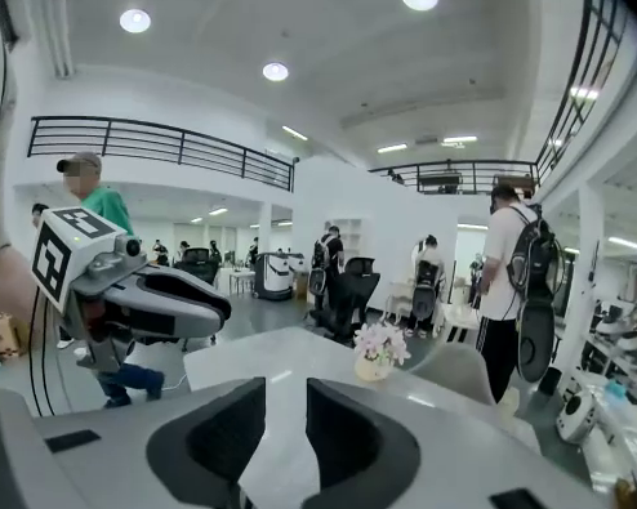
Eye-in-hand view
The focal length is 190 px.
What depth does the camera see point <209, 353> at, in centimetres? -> 63.5
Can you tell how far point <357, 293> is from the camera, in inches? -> 73.3
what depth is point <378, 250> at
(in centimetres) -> 379.9
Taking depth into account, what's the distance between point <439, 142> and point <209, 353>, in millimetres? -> 8343
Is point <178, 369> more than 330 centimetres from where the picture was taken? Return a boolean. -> false
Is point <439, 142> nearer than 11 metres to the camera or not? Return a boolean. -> true
